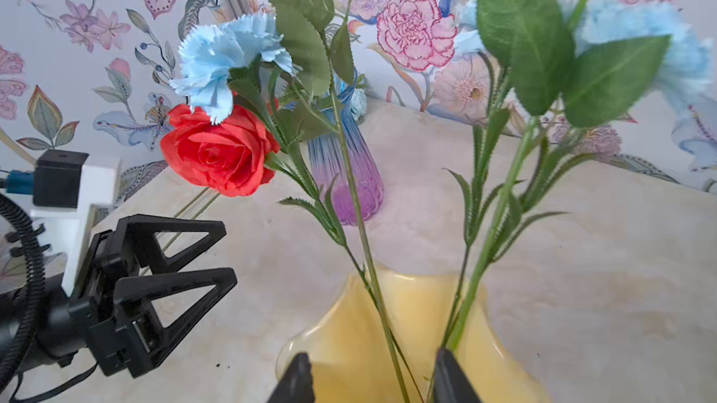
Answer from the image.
Scanning the image like a line of English text, which would you come to first, the red rose at (217,153) or the yellow vase? the red rose
Which way should I push the yellow vase to get it closer to the red rose at (217,153): right or left, from the camera's view? left
Using top-left origin pixel coordinates, which of the yellow vase or the red rose at (217,153) has the minimum vertical coordinate? the red rose
Which side edge of the image, left or right, would the blue flower at (221,47) reach first if pushed sideways along the shortest route out? left
